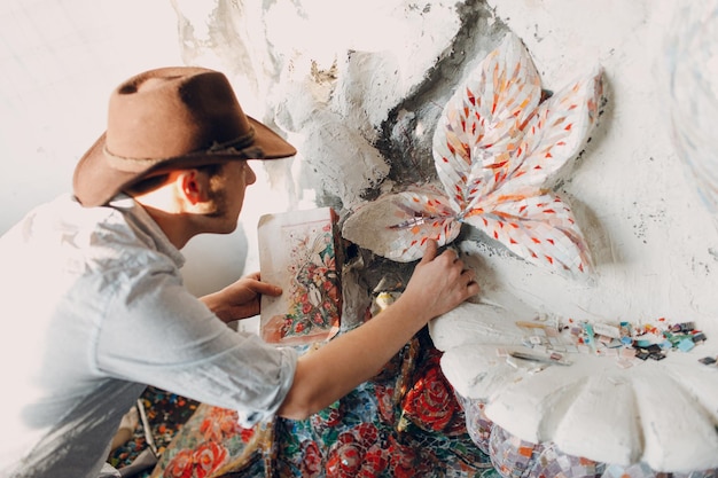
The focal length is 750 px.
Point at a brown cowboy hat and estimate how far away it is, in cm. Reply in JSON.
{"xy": [171, 131], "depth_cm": 113.4}
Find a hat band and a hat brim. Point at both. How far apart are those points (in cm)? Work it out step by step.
Hat band: pixel (215, 149), depth ≈ 115.8 cm
Hat brim: pixel (116, 180), depth ≈ 118.1 cm
Gap across the image ≈ 16.5 cm
Depth gap = 118.1 - 115.8 = 2.3 cm
Straight-line distance = sqrt(gap across the image^2 + depth gap^2) = sqrt(16.5^2 + 2.3^2) = 16.7 cm
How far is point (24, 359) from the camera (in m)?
1.205
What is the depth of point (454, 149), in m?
1.396
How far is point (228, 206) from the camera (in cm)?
125.7
